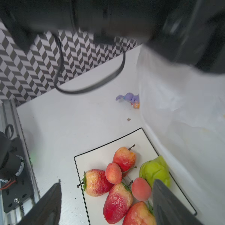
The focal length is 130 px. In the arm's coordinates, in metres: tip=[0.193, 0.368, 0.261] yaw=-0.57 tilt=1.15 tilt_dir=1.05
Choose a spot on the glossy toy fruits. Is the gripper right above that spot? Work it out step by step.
Glossy toy fruits: at (95, 182)
Going straight down, the gripper lands at: (106, 210)
Offset right in the image ≈ -0.020 m
Offset up in the image ≈ 0.048 m
Image right, in the arm's axes = (cos(yaw), sin(yaw)) = (cos(-0.57), sin(-0.57)) = (0.842, -0.540)
Image up, in the arm's axes = (-sin(yaw), cos(yaw)) = (0.540, 0.842)
Move = offset right × image right + offset up × image up = -0.020 × (0.842, -0.540) + 0.048 × (0.540, 0.842) = (0.009, 0.051) m
New position = tip + move = (0.193, 0.368) + (0.009, 0.051) = (0.202, 0.419) m
Distance to move = √(0.009² + 0.051²) = 0.052 m
Lined up (within 0.02 m)? 0.052 ≥ 0.02, so no
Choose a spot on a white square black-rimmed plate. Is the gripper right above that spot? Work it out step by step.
White square black-rimmed plate: at (91, 162)
Going straight down, the gripper lands at: (106, 210)
Offset right in the image ≈ -0.037 m
Offset up in the image ≈ 0.107 m
Image right, in the arm's axes = (cos(yaw), sin(yaw)) = (cos(-0.57), sin(-0.57)) = (0.842, -0.540)
Image up, in the arm's axes = (-sin(yaw), cos(yaw)) = (0.540, 0.842)
Move = offset right × image right + offset up × image up = -0.037 × (0.842, -0.540) + 0.107 × (0.540, 0.842) = (0.027, 0.110) m
New position = tip + move = (0.193, 0.368) + (0.027, 0.110) = (0.220, 0.478) m
Distance to move = √(0.027² + 0.110²) = 0.113 m
Lined up (within 0.02 m)? 0.113 ≥ 0.02, so no
